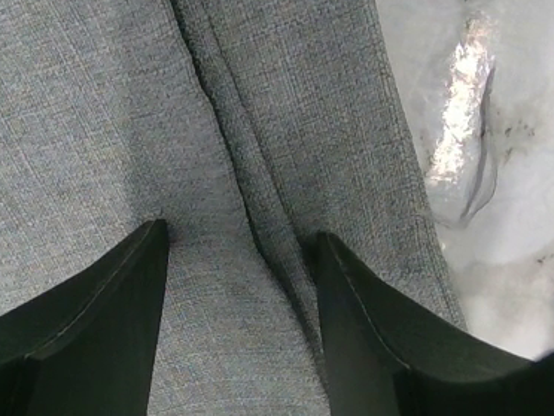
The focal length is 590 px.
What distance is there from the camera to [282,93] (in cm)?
13.4

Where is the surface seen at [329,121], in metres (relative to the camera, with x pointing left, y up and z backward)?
(-0.012, 0.020, -0.136)

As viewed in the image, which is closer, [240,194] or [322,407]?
[240,194]

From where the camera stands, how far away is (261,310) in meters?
0.161

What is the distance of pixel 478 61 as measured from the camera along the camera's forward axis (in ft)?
0.430

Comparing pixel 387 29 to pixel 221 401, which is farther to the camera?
pixel 221 401

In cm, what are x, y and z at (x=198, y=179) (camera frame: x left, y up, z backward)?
(1.9, 0.7, -14.3)

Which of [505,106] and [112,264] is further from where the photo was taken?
[505,106]

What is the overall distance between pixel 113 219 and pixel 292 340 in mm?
59

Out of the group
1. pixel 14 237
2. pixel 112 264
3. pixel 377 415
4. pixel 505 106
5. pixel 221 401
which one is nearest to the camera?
pixel 377 415

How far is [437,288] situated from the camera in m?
0.155

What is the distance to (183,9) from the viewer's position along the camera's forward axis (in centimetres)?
12.7

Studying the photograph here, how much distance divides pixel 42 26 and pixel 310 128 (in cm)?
6.6

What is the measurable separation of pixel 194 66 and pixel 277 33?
0.021 m

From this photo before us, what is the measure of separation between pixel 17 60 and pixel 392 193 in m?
0.095

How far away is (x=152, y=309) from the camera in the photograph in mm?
124

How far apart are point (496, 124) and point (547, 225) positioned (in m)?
0.031

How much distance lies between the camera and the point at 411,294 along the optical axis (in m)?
0.155

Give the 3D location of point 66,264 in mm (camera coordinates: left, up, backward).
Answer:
(57, -15, -159)

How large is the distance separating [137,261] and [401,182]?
65 mm

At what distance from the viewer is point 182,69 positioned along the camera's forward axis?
0.431 ft

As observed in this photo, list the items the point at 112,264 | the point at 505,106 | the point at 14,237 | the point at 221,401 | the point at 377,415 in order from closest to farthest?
1. the point at 377,415
2. the point at 112,264
3. the point at 505,106
4. the point at 14,237
5. the point at 221,401

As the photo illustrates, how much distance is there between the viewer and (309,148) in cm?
13.9
